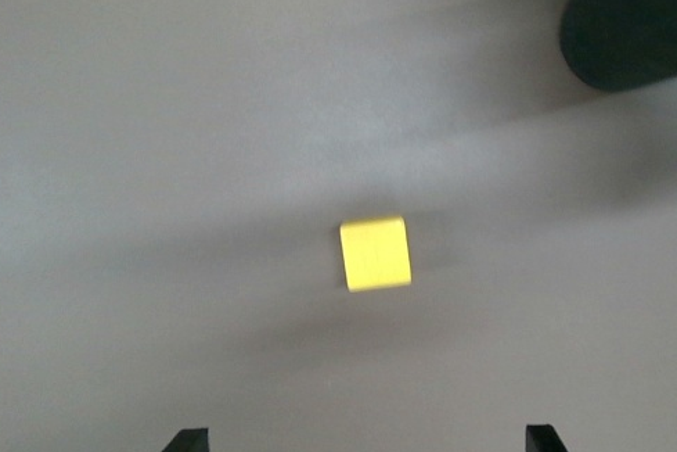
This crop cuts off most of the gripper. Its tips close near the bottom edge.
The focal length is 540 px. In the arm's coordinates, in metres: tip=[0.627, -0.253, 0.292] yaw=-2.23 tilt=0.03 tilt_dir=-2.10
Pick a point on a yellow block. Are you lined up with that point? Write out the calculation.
Yellow block: at (374, 244)
Where the gripper would land: (375, 281)
Error right in the image ≈ -0.001 m
Error up in the image ≈ 0.029 m
Image right, in the arm's axes = (cos(yaw), sin(yaw)) = (cos(-2.23), sin(-2.23)) = (-0.612, -0.790)
Image up, in the arm's axes = (-sin(yaw), cos(yaw)) = (0.790, -0.612)
Move = error right × image right + error up × image up = -0.001 × (-0.612, -0.790) + 0.029 × (0.790, -0.612) = (0.024, -0.017) m
New position = tip + move = (0.627, -0.253) + (0.024, -0.017) = (0.651, -0.270) m
Length of the move = √(0.024² + (-0.017)²) = 0.029 m
Lined up (within 0.02 m)? 0.029 ≥ 0.02, so no
